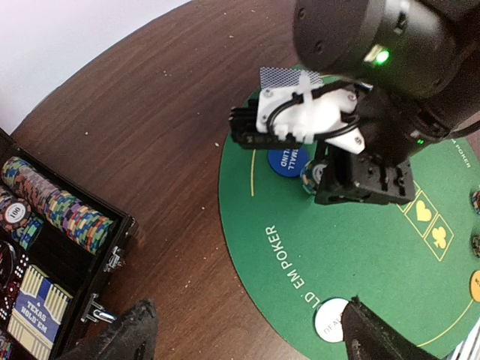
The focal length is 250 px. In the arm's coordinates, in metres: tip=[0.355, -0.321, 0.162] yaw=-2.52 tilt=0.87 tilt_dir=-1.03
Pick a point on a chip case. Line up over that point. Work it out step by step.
Chip case: at (45, 247)
Spot straight below the gripper: (236, 304)
Gap right in the image: about -0.218 m
Gap up in the image: about 0.037 m
Image right, in the arm's axes = (cos(yaw), sin(yaw)) = (cos(-2.52), sin(-2.52)) = (-0.813, -0.582)
Image up, in the arm's axes = (-sin(yaw), cos(yaw)) = (0.582, -0.813)
Move = gap right * image right + gap up * image up = -0.218 * (-0.813, -0.582) + 0.037 * (0.582, -0.813) = (0.199, 0.097) m
New position = tip + move = (0.355, -0.321) + (0.199, 0.097) = (0.554, -0.224) m
Distance to move = sqrt(0.199^2 + 0.097^2) = 0.221 m
Lined up to begin with (within 0.02 m)? 0.221 >= 0.02, so no
